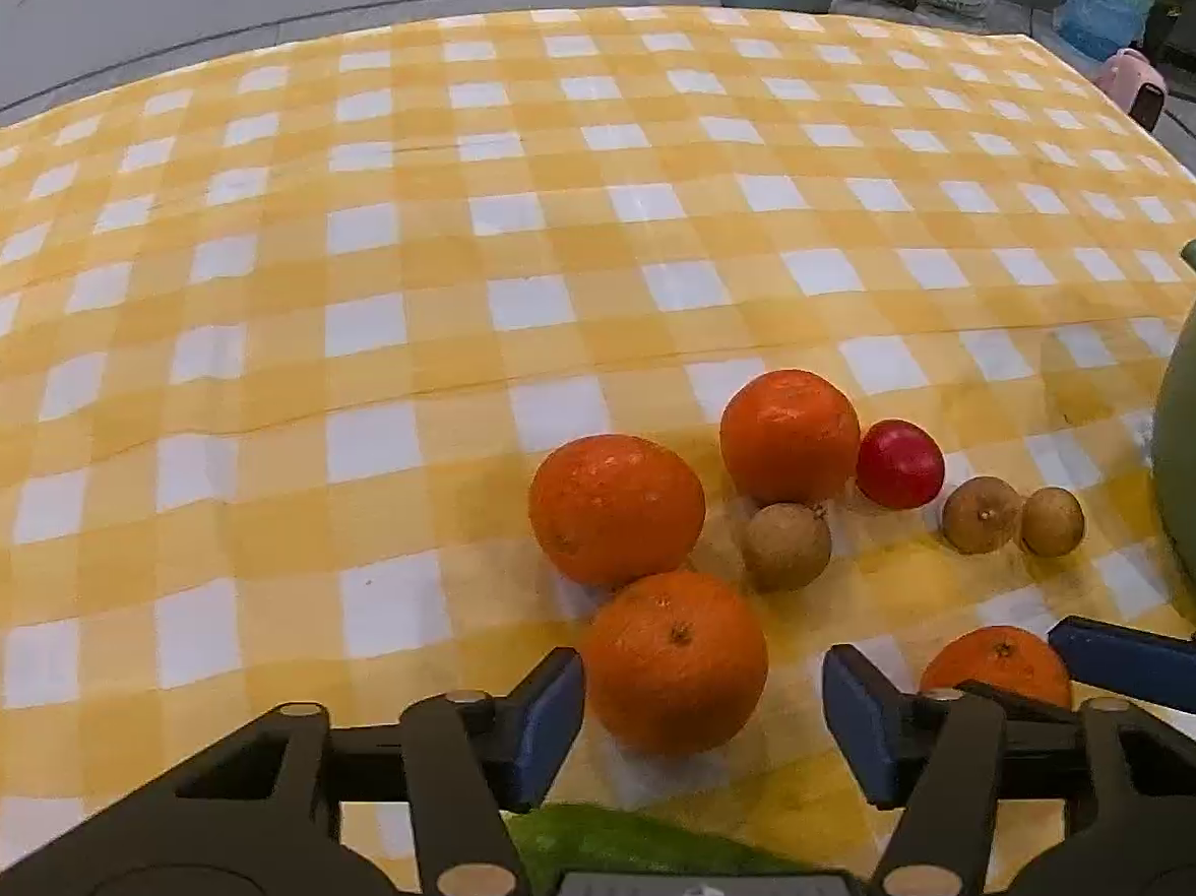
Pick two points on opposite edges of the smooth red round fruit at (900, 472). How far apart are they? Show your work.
Physical span ≈ 3.0 cm
Endpoints: (900, 420), (900, 510)
Span in pixels = 510 - 420 = 90 px
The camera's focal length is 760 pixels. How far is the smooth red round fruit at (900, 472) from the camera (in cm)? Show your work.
Distance = focal length · physical span / span in pixels = 760 · 3.0 / 90 = 25.3 cm
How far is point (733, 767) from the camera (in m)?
0.198
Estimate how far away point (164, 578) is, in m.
0.190
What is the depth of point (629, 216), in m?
0.318
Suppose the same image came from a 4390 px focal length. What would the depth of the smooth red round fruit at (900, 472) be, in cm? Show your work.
Distance = focal length · physical span / span in pixels = 4390 · 3.0 / 90 = 146.3 cm
